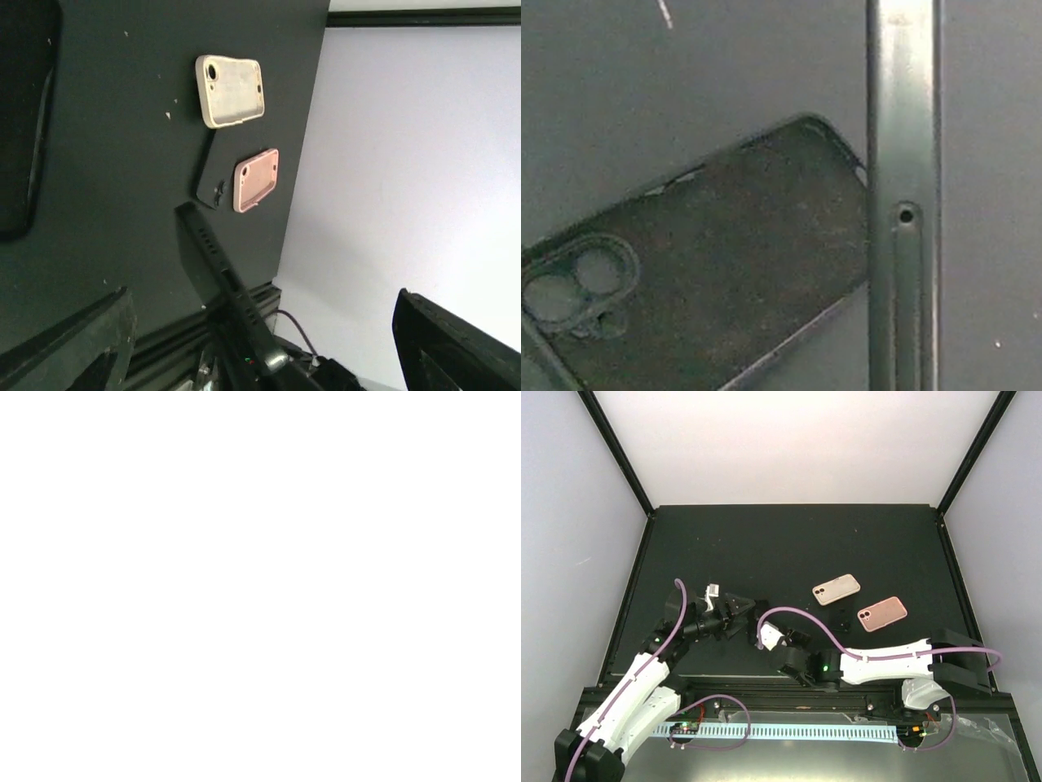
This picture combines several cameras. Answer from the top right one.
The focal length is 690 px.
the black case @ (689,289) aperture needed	0.075 meters
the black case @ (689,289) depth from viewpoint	0.239 meters
